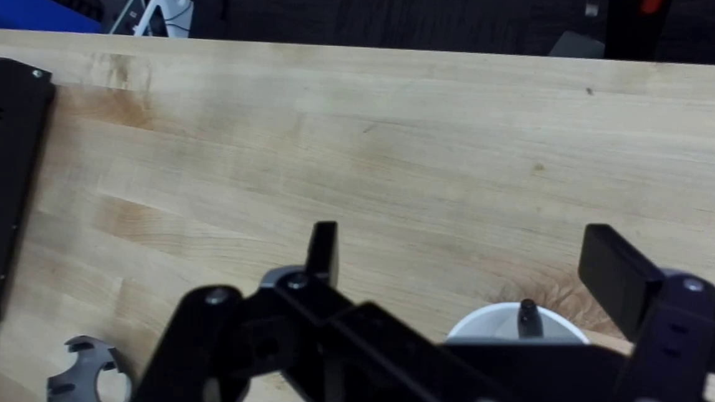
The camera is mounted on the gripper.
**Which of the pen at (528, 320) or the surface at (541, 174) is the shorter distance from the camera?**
Out of the pen at (528, 320) and the surface at (541, 174), closest to the camera is the pen at (528, 320).

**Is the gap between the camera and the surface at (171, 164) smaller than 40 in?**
yes

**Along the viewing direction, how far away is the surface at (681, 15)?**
The surface at (681, 15) lies at roughly 107.9 cm from the camera.

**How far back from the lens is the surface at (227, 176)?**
The surface at (227, 176) sits 47.1 cm from the camera.

